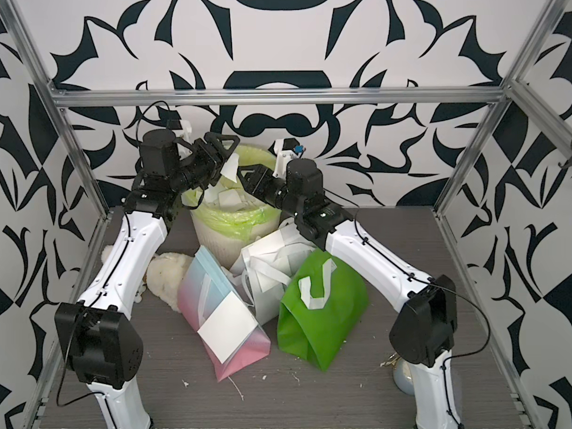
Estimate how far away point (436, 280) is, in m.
0.549
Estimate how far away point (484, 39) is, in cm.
87.7
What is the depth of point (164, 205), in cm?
59.7
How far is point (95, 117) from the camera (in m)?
1.020
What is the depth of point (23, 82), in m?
0.896
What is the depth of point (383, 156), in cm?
114.7
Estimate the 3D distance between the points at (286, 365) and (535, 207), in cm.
72.2
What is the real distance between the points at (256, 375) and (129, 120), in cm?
79.1
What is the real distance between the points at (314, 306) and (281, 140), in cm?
36.9
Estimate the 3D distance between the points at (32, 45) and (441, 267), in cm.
128.2
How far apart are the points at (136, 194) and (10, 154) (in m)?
0.436
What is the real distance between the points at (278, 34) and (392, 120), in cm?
41.7
